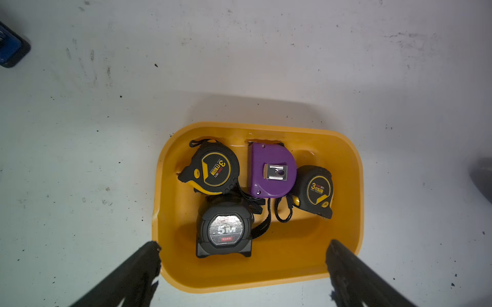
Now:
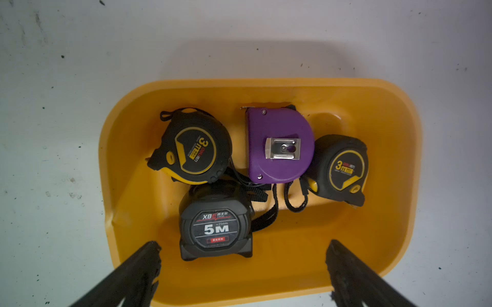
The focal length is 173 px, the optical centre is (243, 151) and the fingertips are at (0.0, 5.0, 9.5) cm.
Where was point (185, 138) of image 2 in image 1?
[209, 160]
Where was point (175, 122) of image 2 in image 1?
[203, 148]
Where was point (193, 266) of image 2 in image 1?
[204, 263]
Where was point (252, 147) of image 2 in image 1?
[254, 170]
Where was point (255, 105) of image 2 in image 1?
[257, 140]
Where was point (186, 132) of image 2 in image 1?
[210, 155]
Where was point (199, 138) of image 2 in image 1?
[219, 160]
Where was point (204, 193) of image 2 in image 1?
[219, 200]
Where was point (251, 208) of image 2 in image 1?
[252, 215]
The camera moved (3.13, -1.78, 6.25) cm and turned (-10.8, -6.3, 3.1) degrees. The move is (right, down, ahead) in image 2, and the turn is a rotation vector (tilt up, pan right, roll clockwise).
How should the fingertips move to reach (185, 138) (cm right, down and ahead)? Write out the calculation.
Same point in image 1: (209, 160)
Lens distortion: small
Corrected for the turn = (209, 160) rotated by (10.8, 6.3, -3.1) degrees = (228, 129)
Disparity in x = 228 - 185 = 43 px
Pixels from centre = 228 - 243 = -15 px
Depth = (focal length · move right - pixels from centre · move ahead) / disparity = (173 · 3.13 - (-15) · 6.25) / 43 = (541.49 - (-93.75)) / 43 = 635.24 / 43 = 14.8 cm
Right of the camera = (x - centre x) · depth / focal length = (185 - 243) · 14.8 / 173 = -5.0 cm
Down from the camera = (y - centre y) · depth / focal length = (138 - 151) · 14.8 / 173 = -1.1 cm
From the fingertips = (right, down, depth) - fingertips = (-5.0, -1.1, 14.8) - (0.0, 5.0, 9.5) = (-5.0, -6.1, 5.3) cm
Between the fingers? no
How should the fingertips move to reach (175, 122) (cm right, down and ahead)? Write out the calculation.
Same point in image 1: (203, 148)
Lens distortion: small
Corrected for the turn = (203, 148) rotated by (10.8, 6.3, -3.1) degrees = (221, 117)
Disparity in x = 221 - 175 = 46 px
Pixels from centre = 221 - 243 = -22 px
Depth = (focal length · move right - pixels from centre · move ahead) / disparity = (173 · 3.13 - (-22) · 6.25) / 46 = (541.49 - (-137.5)) / 46 = 678.99 / 46 = 14.8 cm
Right of the camera = (x - centre x) · depth / focal length = (175 - 243) · 14.8 / 173 = -5.8 cm
Down from the camera = (y - centre y) · depth / focal length = (122 - 151) · 14.8 / 173 = -2.5 cm
From the fingertips = (right, down, depth) - fingertips = (-5.8, -2.5, 14.8) - (0.0, 5.0, 9.5) = (-5.8, -7.5, 5.3) cm
Between the fingers? no
